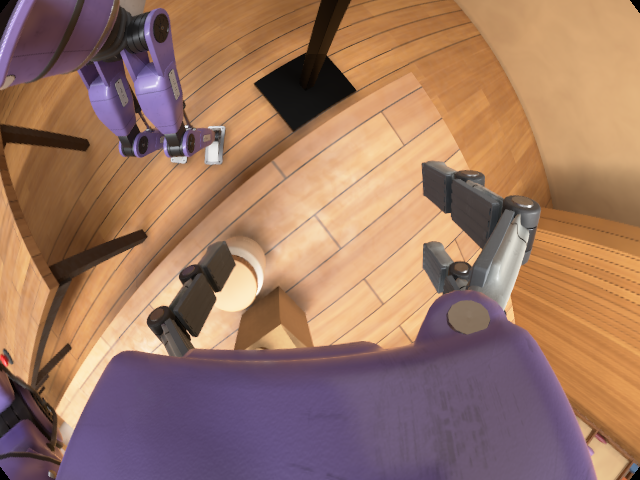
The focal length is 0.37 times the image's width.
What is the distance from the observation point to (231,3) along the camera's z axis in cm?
87.8

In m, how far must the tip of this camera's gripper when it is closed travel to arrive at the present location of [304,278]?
0.296

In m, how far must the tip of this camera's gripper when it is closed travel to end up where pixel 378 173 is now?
0.313

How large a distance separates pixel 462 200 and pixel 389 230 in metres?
0.366

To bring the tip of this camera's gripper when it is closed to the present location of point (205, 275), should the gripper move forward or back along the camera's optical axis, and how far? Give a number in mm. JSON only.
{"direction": "back", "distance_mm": 20}

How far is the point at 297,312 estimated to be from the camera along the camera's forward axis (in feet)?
1.313

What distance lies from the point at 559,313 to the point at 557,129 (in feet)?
5.205

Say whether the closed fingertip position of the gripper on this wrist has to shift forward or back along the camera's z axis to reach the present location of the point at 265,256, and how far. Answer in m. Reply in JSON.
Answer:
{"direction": "forward", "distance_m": 0.264}

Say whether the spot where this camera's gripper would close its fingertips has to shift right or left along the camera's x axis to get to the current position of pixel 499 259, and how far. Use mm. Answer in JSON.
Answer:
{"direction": "right", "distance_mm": 38}

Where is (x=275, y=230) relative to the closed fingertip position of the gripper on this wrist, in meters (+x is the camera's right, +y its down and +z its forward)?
(-0.079, -0.014, 0.258)

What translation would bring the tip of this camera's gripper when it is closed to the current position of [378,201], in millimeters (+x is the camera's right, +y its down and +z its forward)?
(107, -70, 280)

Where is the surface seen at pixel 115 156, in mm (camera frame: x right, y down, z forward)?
(-1221, -498, 974)

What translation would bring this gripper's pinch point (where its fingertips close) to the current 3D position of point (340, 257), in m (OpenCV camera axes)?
(0.036, 0.035, 0.289)

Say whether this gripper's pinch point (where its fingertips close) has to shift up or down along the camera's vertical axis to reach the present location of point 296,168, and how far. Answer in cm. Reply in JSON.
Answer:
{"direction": "up", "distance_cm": 12.0}

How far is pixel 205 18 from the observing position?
877 millimetres

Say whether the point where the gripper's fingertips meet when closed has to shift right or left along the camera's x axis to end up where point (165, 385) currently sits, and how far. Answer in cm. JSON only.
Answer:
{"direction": "left", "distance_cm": 2.8}

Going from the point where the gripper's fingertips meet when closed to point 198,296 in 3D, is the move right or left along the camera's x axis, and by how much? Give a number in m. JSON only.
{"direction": "left", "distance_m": 0.066}

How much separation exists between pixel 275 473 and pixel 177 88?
724mm

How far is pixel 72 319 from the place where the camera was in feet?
3.534

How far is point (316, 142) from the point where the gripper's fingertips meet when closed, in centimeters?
29.0
